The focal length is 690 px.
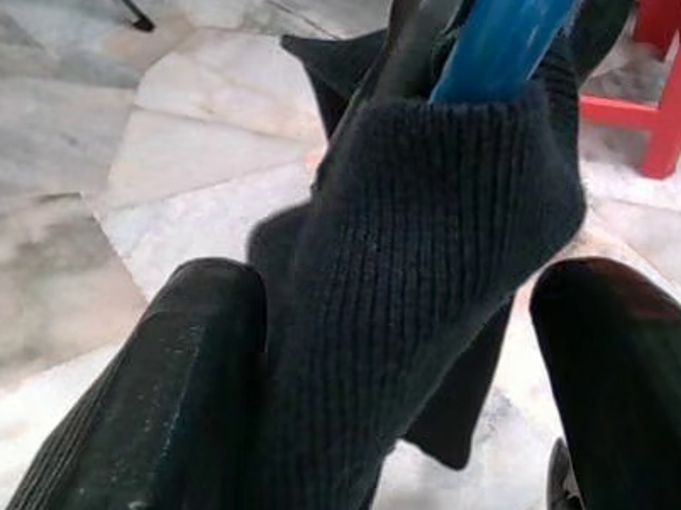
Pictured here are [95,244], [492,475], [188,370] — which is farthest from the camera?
[95,244]

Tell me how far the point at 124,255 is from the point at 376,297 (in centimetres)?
103.0

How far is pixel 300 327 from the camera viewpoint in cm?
7.8

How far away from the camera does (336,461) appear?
7.9 centimetres

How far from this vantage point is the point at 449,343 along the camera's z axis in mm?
75

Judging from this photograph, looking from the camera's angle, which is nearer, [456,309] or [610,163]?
[456,309]

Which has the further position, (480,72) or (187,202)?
(187,202)

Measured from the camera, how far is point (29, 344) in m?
0.966

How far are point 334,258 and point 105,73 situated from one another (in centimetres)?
131.5

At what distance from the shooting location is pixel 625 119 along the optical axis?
3.426 feet

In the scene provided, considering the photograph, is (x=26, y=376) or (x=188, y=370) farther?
(x=26, y=376)

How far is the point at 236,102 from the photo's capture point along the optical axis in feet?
4.054

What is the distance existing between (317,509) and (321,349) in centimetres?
2.0

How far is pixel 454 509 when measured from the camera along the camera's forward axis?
0.833 meters

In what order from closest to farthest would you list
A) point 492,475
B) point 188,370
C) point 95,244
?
point 188,370, point 492,475, point 95,244

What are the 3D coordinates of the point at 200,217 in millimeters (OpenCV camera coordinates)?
(-221, -60, 1085)

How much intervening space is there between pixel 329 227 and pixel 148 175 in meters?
1.110

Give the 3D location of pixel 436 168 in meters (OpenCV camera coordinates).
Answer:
(0.010, -0.009, 0.068)

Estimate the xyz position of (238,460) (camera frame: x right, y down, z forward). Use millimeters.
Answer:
(-11, 23, 77)

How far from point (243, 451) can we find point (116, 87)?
1.281m

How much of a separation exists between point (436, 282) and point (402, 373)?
11 mm

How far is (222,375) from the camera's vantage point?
71 mm

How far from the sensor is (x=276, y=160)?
1.156 metres
